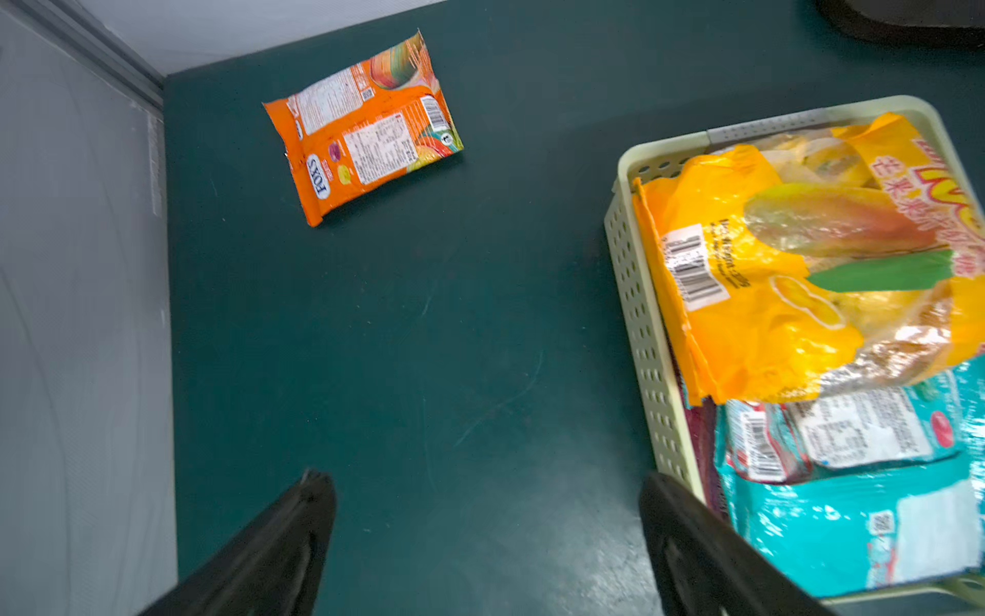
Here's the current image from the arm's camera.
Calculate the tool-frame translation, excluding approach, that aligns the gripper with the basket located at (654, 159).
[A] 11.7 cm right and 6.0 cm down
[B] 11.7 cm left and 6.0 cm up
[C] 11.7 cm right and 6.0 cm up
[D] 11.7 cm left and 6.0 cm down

C

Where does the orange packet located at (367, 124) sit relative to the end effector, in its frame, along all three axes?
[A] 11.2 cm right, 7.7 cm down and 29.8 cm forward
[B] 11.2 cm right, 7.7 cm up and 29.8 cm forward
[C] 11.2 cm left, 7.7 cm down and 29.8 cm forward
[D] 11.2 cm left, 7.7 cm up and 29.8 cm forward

D

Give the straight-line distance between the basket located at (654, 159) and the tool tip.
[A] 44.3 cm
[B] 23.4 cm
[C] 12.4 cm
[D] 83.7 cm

B

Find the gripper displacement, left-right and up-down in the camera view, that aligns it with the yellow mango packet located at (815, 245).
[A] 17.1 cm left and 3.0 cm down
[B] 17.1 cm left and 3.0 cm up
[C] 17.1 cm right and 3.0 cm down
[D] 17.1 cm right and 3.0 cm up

D

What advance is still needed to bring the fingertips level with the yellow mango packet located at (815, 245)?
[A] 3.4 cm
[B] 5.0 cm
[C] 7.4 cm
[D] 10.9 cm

D

